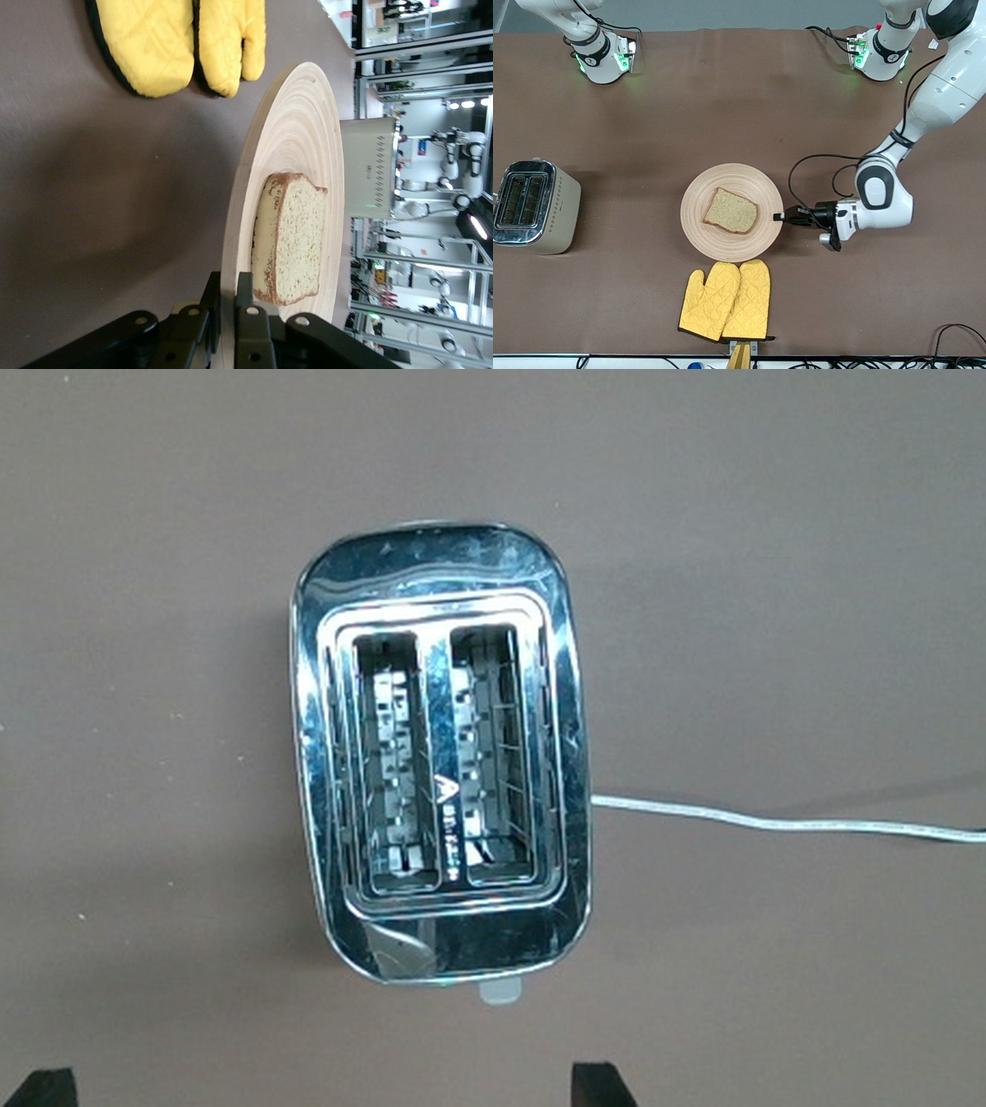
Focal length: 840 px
Estimate the left/right move needed to align the gripper with the toaster at (441, 779). Use mm. -> right by 46 mm
How far is the toaster at (441, 779) beyond where the jaws currently end, along the gripper axis, in mm? -> 291 mm
